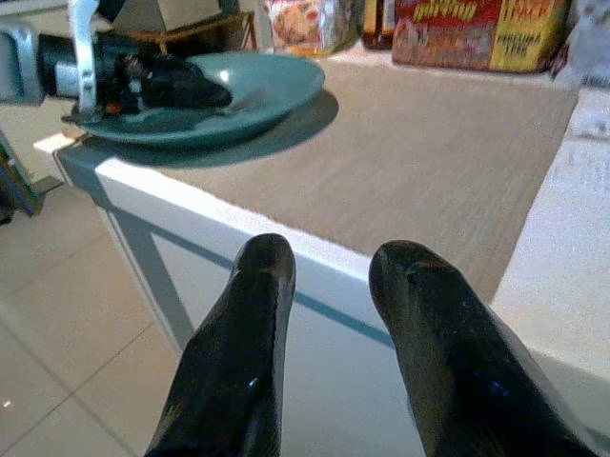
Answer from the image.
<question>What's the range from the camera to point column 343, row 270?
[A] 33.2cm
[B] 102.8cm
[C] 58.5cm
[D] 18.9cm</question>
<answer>[D]</answer>
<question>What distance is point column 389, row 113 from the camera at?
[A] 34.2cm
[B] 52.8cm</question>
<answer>[A]</answer>
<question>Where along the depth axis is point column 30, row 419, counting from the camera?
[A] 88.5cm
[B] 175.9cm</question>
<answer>[A]</answer>
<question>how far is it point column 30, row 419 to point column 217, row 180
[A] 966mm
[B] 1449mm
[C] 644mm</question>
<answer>[A]</answer>
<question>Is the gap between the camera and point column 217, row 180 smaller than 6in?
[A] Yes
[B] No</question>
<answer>[B]</answer>
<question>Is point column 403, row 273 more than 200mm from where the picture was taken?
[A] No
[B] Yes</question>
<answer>[A]</answer>
